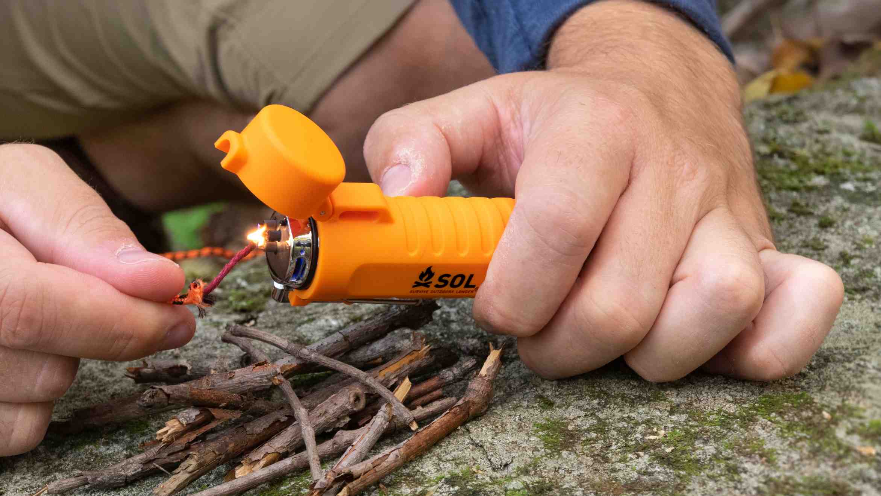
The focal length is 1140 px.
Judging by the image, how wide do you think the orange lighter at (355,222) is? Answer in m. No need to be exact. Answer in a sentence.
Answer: A grasp on the orange lighter at (355,222) requires a jaw opening of about 0.03 meters.
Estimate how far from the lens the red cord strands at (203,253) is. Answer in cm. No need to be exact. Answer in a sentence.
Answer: Looking through the camera, the red cord strands at (203,253) is about 34 centimeters away.
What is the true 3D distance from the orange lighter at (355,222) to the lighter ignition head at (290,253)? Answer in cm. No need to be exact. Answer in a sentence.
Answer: A straight line from the orange lighter at (355,222) to the lighter ignition head at (290,253) would be 2 centimeters long.
